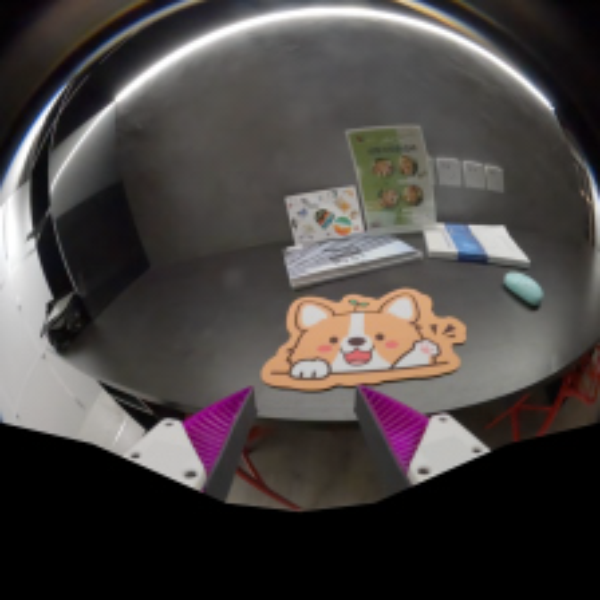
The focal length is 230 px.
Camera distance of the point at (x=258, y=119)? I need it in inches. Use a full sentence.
Measured from the camera, the point at (x=258, y=119) is 21.5 inches away.
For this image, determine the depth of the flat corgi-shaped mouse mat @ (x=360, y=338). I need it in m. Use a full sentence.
Seen from the camera, the flat corgi-shaped mouse mat @ (x=360, y=338) lies at a depth of 0.308 metres.
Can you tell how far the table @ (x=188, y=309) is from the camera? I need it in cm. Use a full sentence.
From the viewpoint of this photo, the table @ (x=188, y=309) is 49.0 centimetres away.
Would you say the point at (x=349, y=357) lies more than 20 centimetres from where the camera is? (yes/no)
Yes.
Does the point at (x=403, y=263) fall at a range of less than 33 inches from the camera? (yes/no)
Yes.
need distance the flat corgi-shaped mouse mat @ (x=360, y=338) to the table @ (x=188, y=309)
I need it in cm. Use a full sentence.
The straight-line distance between the flat corgi-shaped mouse mat @ (x=360, y=338) and the table @ (x=188, y=309) is 38.2 centimetres.
